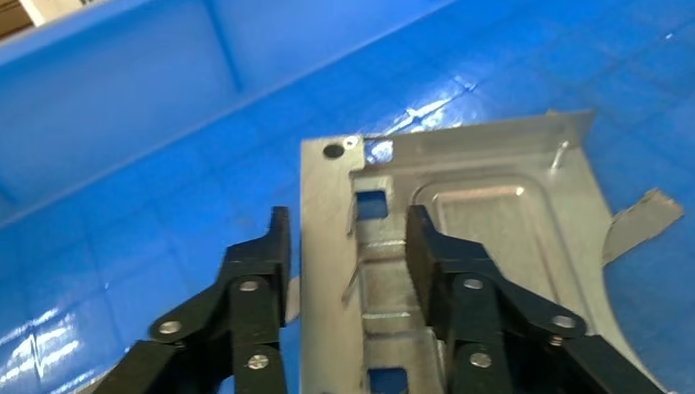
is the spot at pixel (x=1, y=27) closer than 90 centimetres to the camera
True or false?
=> False
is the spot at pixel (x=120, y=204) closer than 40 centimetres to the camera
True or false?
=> True
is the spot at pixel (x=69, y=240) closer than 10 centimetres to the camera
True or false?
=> False
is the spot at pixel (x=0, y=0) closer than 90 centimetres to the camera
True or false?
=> False
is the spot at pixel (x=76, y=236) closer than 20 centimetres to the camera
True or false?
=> False
